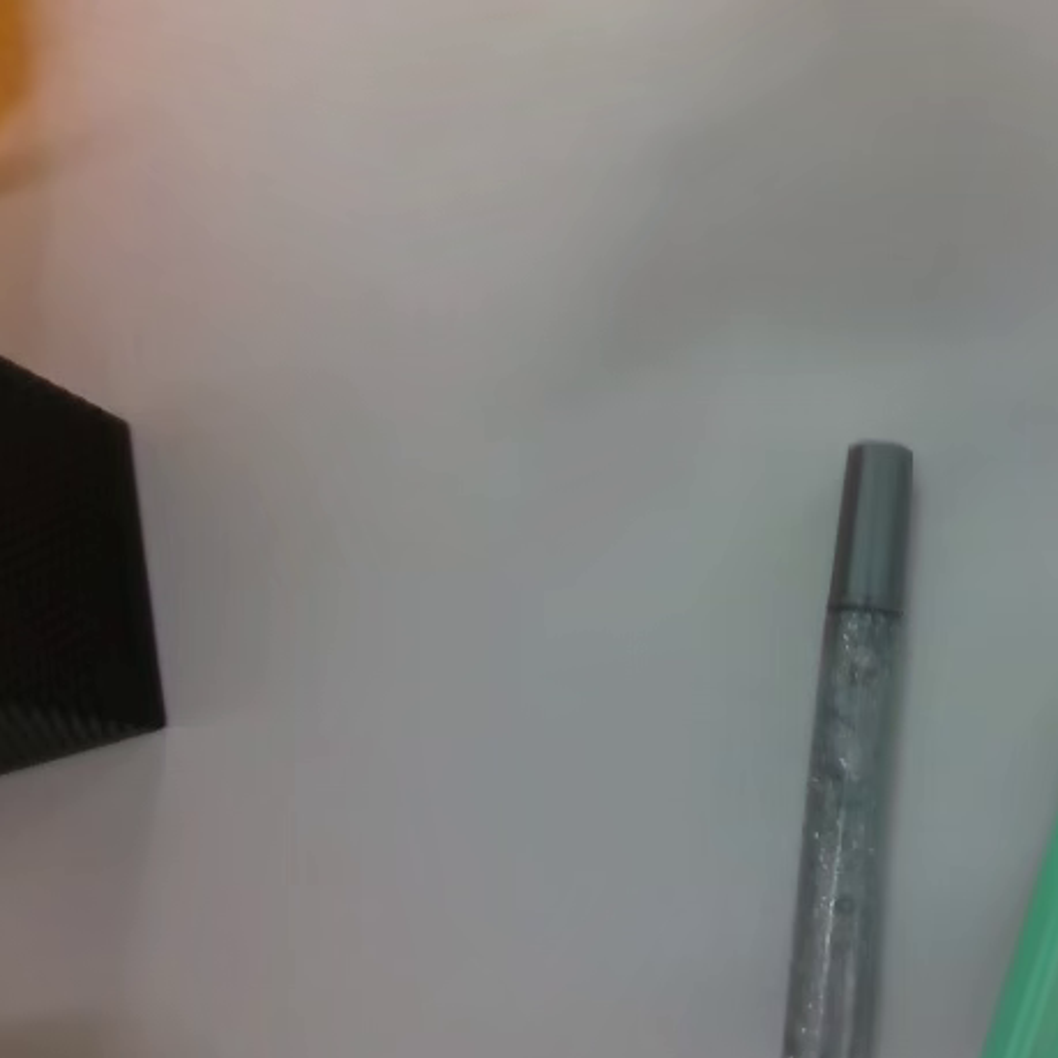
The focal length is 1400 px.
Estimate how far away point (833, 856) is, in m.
0.240
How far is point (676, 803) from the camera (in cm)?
26.1
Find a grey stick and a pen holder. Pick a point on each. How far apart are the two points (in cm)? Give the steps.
Grey stick: at (854, 761), depth ≈ 24.3 cm
Pen holder: at (38, 579), depth ≈ 26.3 cm
Offset in the image plane ≈ 15.2 cm
Depth offset = 26.3 − 24.3 = 2.0 cm
Total distance = √(offset in the image plane² + depth offset²) = √(15.2² + 2.0²) = 15.3 cm
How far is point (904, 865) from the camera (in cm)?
24.9
